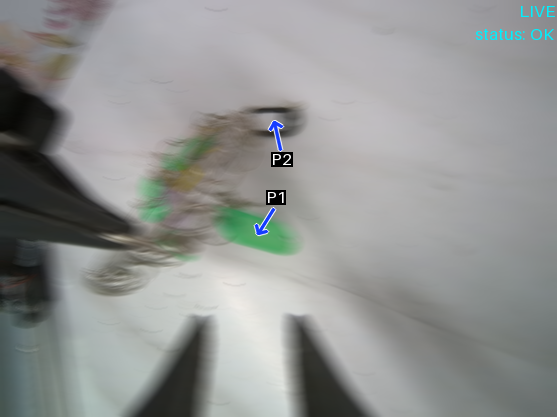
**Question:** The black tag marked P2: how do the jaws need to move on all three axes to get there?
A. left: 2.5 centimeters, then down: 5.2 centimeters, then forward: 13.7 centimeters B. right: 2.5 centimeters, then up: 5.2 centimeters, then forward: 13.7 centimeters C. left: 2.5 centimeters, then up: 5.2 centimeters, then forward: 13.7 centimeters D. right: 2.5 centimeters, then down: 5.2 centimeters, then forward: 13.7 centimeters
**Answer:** B.

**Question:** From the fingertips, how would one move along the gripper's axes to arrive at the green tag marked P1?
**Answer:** right: 0.8 centimeters, then up: 1.3 centimeters, then forward: 4.4 centimeters

